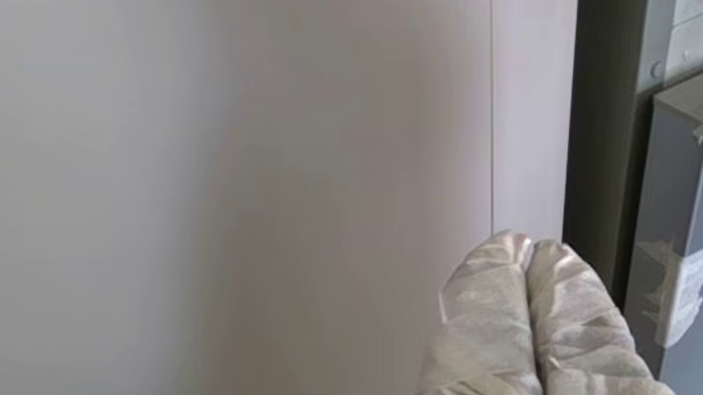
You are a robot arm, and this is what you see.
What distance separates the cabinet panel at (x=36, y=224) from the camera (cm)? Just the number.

40.3

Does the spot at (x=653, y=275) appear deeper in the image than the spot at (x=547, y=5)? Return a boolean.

True

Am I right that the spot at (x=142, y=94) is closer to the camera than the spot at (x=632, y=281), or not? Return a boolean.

True

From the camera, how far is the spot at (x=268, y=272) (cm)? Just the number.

49.1

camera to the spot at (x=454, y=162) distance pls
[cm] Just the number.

53.0

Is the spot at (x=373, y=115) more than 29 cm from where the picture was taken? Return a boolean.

True

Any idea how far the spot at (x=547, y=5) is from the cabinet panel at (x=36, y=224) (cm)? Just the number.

29.8

